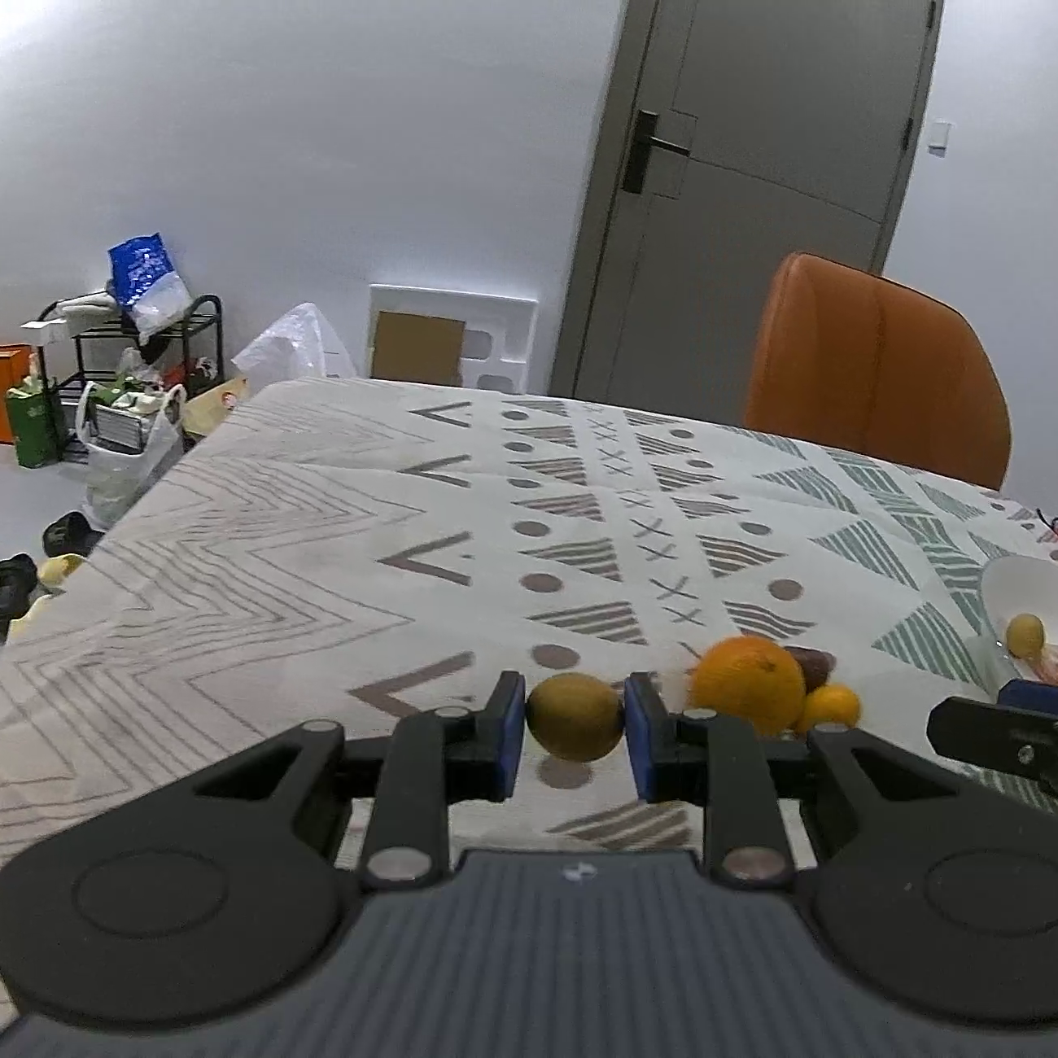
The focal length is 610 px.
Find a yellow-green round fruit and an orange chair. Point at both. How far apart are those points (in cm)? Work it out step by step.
Yellow-green round fruit: pixel (574, 710), depth ≈ 13.2 cm
Orange chair: pixel (878, 375), depth ≈ 75.1 cm
Offset in the image plane ≈ 50.1 cm
Depth offset = 75.1 − 13.2 = 61.9 cm
Straight-line distance = √(offset in the image plane² + depth offset²) = √(50.1² + 61.9²) = 79.6 cm
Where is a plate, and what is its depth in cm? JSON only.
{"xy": [1016, 579], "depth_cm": 31.0}
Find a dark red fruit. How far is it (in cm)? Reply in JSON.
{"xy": [815, 664], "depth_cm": 23.6}
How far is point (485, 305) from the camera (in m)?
1.528
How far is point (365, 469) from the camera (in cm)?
32.9
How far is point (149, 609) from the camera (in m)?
0.207
